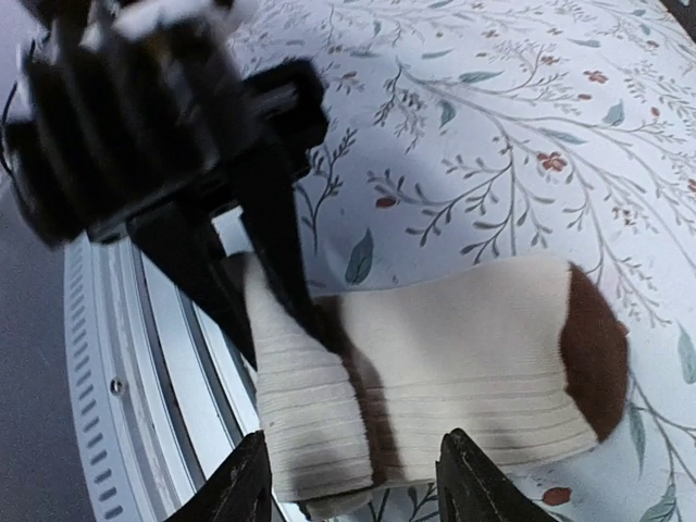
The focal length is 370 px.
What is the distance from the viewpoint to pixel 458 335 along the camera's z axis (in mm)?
120

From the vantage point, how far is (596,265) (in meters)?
0.14

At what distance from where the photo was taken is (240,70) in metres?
0.32

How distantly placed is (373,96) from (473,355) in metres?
0.19

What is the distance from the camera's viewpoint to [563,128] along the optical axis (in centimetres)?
17.6

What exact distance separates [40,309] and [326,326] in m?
0.27

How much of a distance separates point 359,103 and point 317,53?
0.336 ft

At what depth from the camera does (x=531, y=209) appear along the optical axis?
0.521 ft

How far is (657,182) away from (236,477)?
0.709 ft

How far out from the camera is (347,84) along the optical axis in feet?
0.82

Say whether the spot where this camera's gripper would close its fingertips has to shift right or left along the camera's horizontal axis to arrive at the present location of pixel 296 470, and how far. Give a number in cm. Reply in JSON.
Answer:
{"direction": "left", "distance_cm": 1.8}

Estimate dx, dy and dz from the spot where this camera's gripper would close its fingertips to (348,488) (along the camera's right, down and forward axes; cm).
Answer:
(-0.2, 1.9, 0.7)

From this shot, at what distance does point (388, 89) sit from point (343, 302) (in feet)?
0.53

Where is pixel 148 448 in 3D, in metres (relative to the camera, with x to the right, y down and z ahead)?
(-0.101, 0.096, 0.151)

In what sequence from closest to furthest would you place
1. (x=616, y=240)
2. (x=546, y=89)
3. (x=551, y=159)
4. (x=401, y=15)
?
1. (x=616, y=240)
2. (x=551, y=159)
3. (x=546, y=89)
4. (x=401, y=15)

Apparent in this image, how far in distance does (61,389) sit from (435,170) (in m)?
0.27

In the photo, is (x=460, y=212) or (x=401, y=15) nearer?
(x=460, y=212)

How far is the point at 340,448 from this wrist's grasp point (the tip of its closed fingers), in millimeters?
11

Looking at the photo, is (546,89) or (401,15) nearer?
(546,89)

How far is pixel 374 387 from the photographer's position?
11.9 centimetres

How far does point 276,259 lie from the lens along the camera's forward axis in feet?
0.38

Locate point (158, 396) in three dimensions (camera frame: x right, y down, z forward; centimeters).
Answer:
(-9.9, 7.2, 16.6)

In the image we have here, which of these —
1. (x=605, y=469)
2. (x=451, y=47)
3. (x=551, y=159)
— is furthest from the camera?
(x=451, y=47)

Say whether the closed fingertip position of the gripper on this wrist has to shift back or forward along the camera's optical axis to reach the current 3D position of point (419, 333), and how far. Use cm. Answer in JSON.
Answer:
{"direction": "forward", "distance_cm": 3.0}

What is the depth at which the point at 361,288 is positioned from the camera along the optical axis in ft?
0.54

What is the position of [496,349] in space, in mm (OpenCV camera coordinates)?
(48, 30, 114)

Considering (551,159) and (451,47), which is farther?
(451,47)
